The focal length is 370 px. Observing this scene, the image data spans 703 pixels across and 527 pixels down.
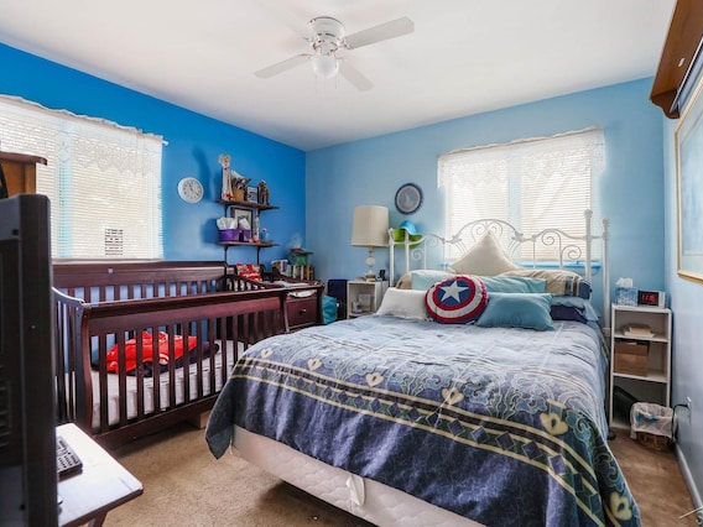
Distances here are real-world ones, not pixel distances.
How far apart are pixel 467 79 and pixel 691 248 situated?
5.98 ft

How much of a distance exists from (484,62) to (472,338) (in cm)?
189

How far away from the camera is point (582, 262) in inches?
119

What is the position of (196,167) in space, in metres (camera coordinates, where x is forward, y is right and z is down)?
(3.46, -1.44, -0.89)

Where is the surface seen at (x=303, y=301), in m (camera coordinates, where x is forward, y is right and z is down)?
(3.72, -0.47, 0.38)

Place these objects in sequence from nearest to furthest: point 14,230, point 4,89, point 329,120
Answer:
point 14,230 < point 4,89 < point 329,120

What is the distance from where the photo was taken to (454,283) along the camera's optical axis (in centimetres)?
268

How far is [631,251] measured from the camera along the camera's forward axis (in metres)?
2.82

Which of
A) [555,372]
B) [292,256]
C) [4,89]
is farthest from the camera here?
[292,256]

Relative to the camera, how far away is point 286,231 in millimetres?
4414

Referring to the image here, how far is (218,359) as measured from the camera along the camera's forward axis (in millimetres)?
2738

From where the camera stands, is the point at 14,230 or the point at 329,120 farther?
the point at 329,120

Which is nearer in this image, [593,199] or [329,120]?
[593,199]

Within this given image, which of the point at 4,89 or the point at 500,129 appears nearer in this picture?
the point at 4,89

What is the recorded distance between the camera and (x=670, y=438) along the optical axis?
219 centimetres

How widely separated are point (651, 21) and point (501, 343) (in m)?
2.04

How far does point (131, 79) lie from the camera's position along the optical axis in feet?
9.27

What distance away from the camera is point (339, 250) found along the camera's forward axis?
14.5 feet

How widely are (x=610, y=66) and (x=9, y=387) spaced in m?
3.46

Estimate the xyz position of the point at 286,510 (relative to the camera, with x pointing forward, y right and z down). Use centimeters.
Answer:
(170, -30, 113)

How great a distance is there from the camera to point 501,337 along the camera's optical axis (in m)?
2.03

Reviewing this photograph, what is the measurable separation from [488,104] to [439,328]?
2.13m

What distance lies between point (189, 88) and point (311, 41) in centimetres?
124
